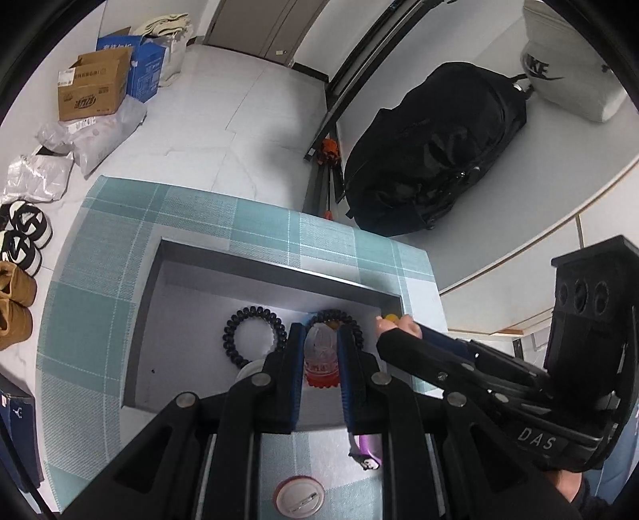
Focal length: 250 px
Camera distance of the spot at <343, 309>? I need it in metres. Somewhere near 0.207 m.
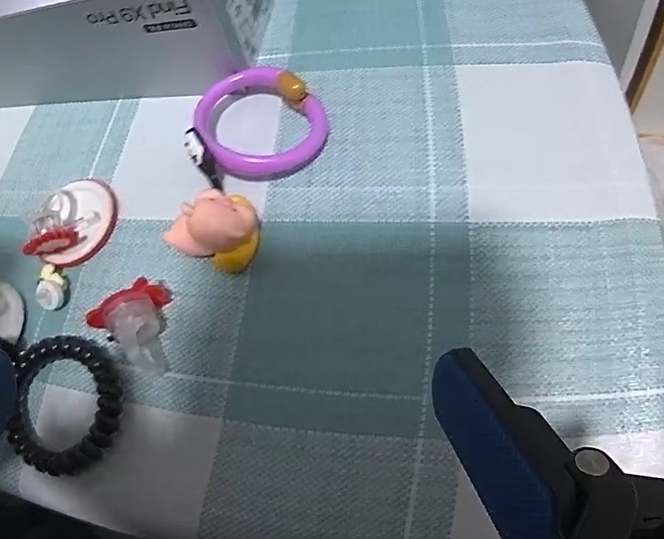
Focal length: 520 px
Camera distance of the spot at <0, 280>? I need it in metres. Somewhere near 0.189 m.
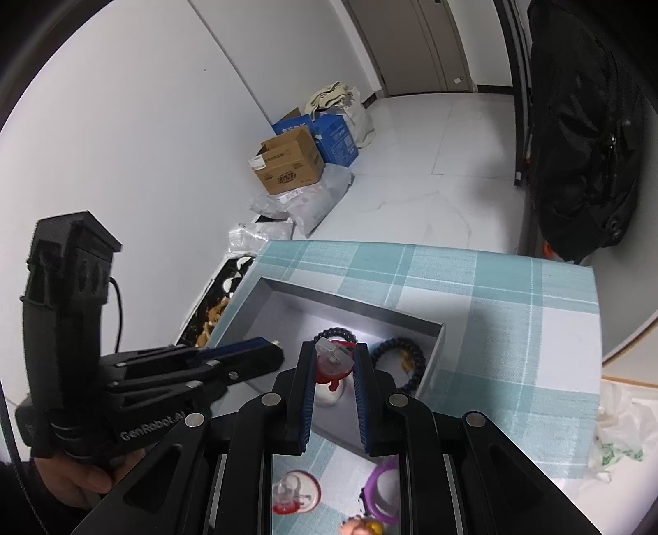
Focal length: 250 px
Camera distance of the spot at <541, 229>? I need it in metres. Somewhere near 0.339 m.
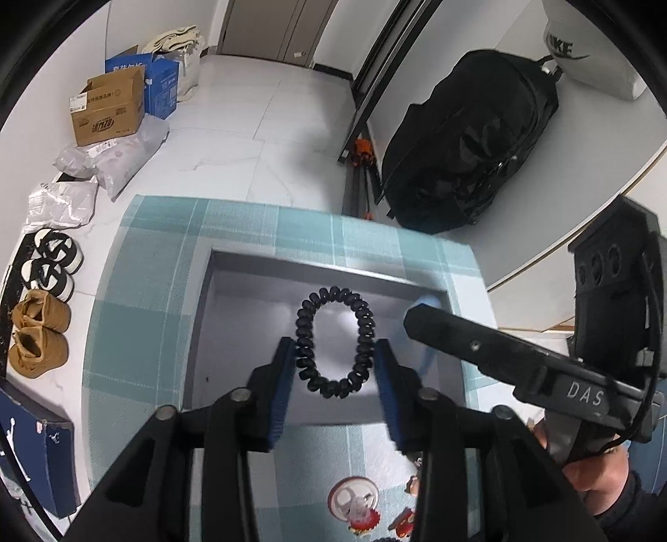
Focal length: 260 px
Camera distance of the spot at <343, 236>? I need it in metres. Somewhere near 0.267 m.
